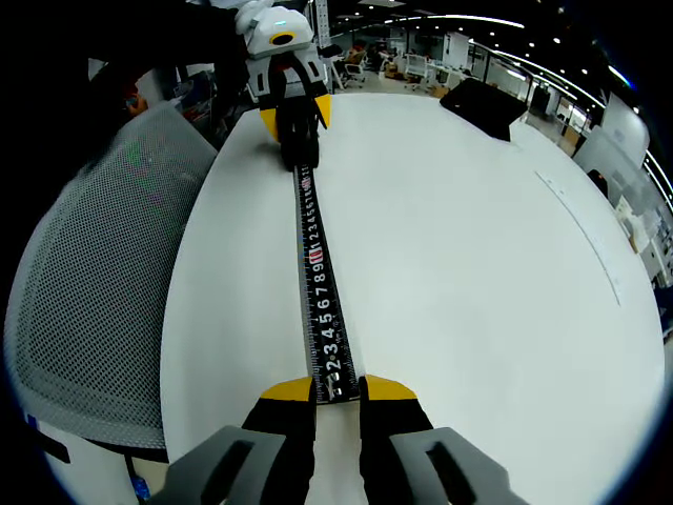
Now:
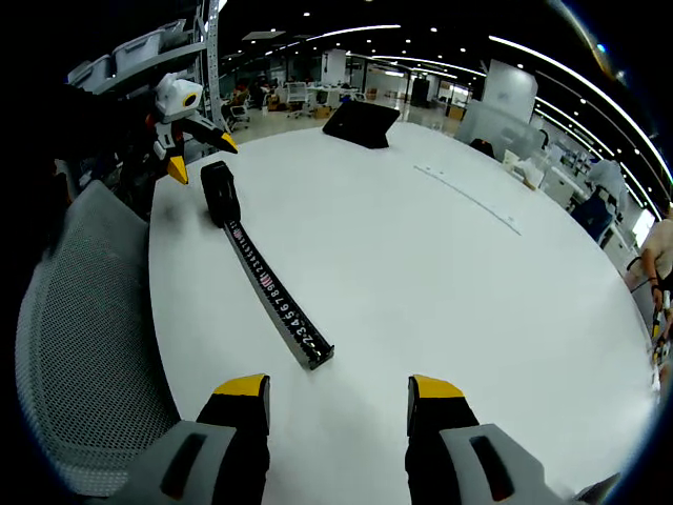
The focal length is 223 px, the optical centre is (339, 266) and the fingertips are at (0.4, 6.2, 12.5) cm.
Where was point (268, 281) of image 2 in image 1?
[318, 257]
